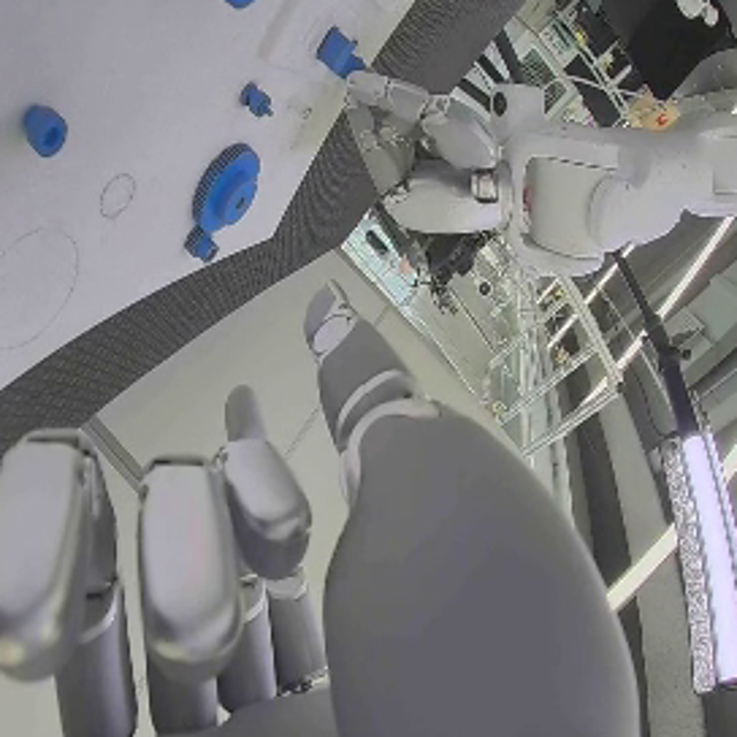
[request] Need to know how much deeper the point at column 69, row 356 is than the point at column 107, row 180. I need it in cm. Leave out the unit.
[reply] 5.3
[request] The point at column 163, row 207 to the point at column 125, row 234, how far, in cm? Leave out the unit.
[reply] 3.1
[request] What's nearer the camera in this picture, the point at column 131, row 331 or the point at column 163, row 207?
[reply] point at column 163, row 207
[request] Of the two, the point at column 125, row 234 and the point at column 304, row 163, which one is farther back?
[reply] point at column 304, row 163
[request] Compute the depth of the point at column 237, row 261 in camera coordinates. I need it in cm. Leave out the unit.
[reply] 40.3
